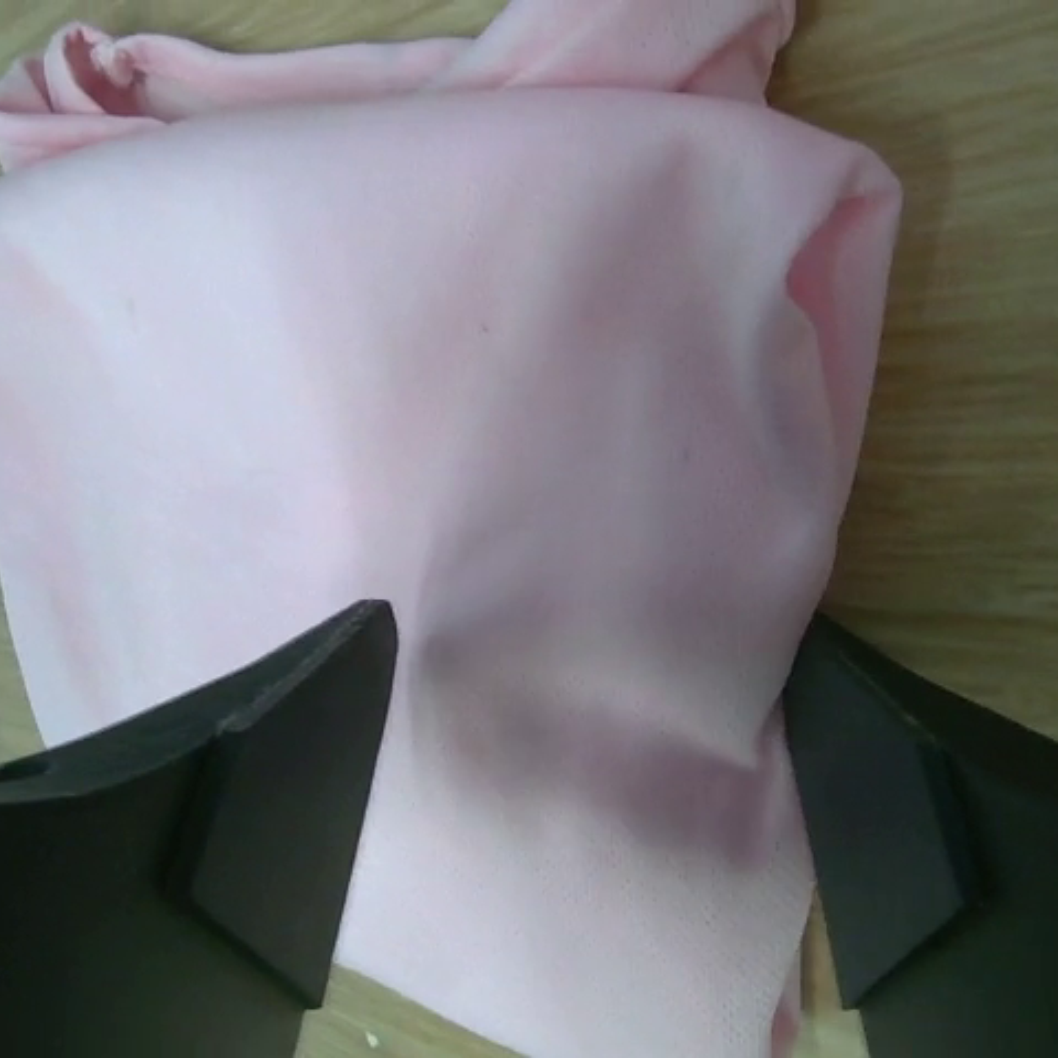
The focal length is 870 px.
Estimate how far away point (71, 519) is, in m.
0.217
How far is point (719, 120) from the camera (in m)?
0.111
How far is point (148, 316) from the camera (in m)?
0.178
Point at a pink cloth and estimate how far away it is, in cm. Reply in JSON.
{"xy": [303, 331], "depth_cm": 15.4}
